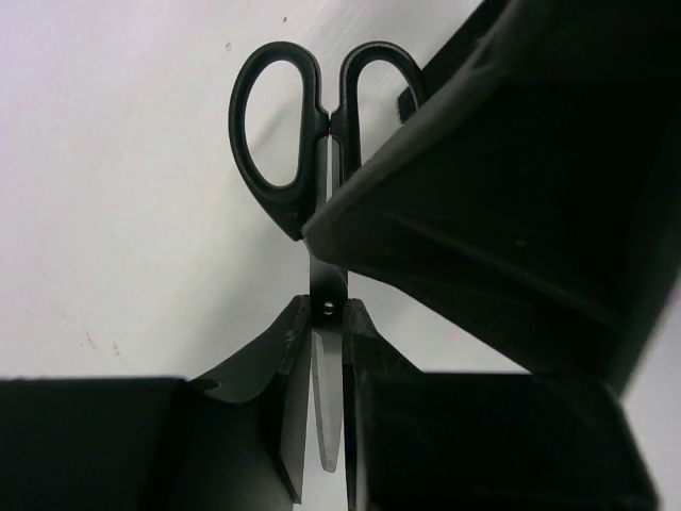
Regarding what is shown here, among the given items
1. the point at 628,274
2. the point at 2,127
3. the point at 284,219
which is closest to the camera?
the point at 628,274

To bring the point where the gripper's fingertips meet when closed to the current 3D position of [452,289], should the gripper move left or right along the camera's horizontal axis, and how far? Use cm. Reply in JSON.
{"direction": "right", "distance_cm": 3.1}

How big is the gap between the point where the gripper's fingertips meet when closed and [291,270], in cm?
7.6

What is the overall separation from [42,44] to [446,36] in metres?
0.198

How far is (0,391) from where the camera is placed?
3.4cm

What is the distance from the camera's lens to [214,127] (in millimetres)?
207

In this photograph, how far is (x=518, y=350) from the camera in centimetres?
8.7

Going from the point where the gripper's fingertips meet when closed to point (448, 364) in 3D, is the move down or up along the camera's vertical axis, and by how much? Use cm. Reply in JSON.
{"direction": "down", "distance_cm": 4.0}

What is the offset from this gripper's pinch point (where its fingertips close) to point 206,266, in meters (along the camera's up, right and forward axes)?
(0.013, -0.068, 0.075)

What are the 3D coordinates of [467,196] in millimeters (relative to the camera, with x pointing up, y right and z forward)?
(11, 22, 73)

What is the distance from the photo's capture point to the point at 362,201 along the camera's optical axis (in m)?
0.088

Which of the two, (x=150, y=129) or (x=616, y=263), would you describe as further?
(x=150, y=129)

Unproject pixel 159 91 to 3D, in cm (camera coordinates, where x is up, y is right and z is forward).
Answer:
(8.5, -9.2, 20.5)

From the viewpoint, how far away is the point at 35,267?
0.232 metres

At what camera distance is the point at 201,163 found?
0.695ft

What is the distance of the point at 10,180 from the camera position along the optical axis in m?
0.222

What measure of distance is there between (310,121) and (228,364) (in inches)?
3.08

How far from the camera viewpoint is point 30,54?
20.6cm

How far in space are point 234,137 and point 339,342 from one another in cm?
7.9

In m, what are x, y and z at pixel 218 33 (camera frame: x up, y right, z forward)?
(0.109, -0.060, 0.197)

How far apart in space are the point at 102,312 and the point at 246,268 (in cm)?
9.0

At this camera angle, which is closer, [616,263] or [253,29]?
[616,263]

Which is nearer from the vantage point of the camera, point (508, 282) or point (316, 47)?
point (508, 282)

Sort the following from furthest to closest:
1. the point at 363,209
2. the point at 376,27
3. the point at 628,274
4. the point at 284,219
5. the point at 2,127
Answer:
1. the point at 2,127
2. the point at 376,27
3. the point at 284,219
4. the point at 363,209
5. the point at 628,274

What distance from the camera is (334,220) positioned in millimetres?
98

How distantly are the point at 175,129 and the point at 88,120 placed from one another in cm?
4.6

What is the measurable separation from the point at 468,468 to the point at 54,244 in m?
0.262
